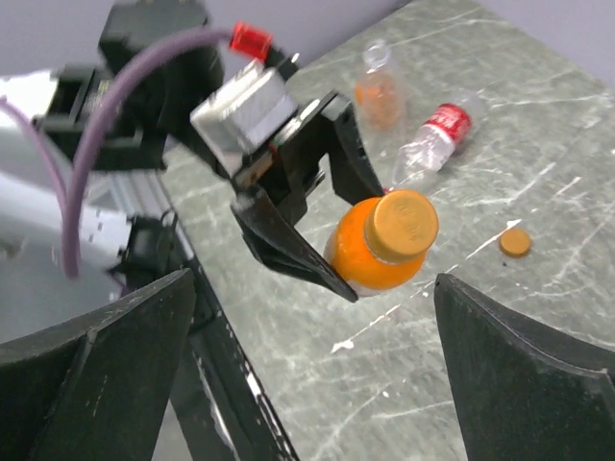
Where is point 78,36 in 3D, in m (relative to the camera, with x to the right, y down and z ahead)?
(-0.335, -0.283, 0.621)

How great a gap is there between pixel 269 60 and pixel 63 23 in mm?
540

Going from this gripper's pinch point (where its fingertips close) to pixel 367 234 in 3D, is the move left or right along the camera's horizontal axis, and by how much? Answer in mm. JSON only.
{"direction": "right", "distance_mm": 33}

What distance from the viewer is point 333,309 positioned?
592mm

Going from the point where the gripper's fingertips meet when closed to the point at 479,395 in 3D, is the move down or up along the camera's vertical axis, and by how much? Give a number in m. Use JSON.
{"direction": "down", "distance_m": 0.023}

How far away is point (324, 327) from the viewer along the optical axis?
0.58 metres

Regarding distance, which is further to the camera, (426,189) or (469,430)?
(426,189)

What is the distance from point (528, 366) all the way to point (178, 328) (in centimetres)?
10.3

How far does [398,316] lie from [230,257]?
11.08 inches

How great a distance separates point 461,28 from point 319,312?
1.974ft

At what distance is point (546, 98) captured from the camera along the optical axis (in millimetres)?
658

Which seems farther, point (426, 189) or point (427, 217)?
point (426, 189)

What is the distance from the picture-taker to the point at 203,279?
2.189 ft

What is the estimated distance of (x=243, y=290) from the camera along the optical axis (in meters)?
0.64

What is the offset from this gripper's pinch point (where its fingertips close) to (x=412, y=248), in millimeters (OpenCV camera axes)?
(56, -8, 79)

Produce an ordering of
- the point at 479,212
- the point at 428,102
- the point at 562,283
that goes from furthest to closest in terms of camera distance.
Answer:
1. the point at 428,102
2. the point at 479,212
3. the point at 562,283

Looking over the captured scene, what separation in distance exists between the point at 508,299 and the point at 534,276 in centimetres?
4.9

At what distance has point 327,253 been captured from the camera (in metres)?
0.32

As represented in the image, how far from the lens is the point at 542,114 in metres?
0.65

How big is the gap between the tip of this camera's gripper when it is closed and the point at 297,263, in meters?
0.16

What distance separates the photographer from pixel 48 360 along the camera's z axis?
76 mm

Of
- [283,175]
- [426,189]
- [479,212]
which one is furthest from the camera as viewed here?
[426,189]

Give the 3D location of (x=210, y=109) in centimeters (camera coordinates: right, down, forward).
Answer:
(-4.9, -6.2, 21.5)

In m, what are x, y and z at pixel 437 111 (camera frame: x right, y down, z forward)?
(0.201, -0.183, 0.631)

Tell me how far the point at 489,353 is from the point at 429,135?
1.875 feet

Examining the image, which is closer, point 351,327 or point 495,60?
point 351,327

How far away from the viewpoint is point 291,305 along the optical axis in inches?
24.10
